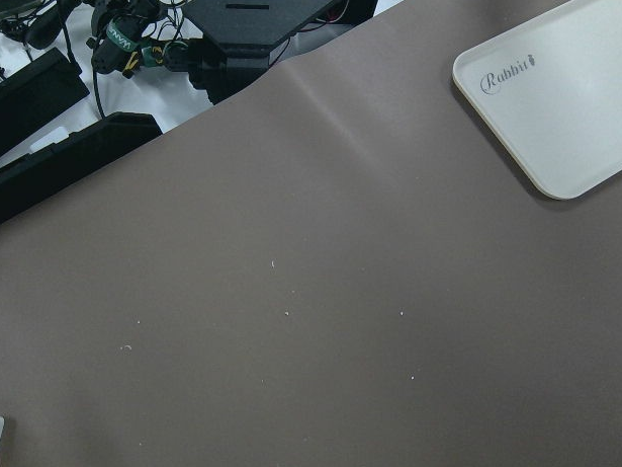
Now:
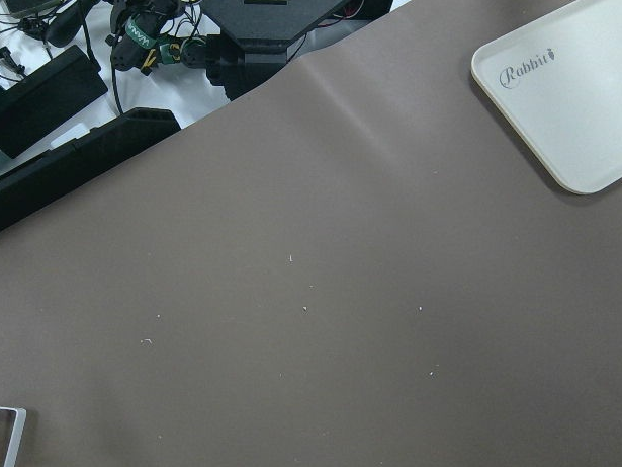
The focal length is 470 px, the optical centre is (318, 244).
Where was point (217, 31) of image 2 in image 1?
[200, 35]
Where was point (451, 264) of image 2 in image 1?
[433, 269]
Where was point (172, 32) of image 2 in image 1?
[154, 35]
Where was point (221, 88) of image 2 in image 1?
[204, 92]
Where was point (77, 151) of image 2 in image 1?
[55, 156]
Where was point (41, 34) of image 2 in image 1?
[21, 36]
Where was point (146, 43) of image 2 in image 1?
[127, 46]
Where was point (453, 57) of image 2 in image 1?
[435, 63]
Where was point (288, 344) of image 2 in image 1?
[270, 350]
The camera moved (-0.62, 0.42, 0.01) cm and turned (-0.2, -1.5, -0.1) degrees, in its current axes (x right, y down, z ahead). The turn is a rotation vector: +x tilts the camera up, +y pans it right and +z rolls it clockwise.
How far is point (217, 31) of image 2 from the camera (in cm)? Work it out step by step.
Same point in image 1: (200, 35)
Lens distortion: small
With the camera's turn undone = (200, 35) rotated by (0.2, 1.5, 0.1) degrees = (213, 34)
Shift in x = 213 - 217 = -4 px, too small to triangulate
Estimated depth: about 67.2 cm
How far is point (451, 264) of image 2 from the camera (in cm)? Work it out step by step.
Same point in image 1: (433, 269)
Lens distortion: small
With the camera's turn undone = (433, 269) rotated by (0.2, 1.5, 0.1) degrees = (446, 268)
Shift in x = 446 - 451 = -5 px, too small to triangulate
Estimated depth: about 49.8 cm
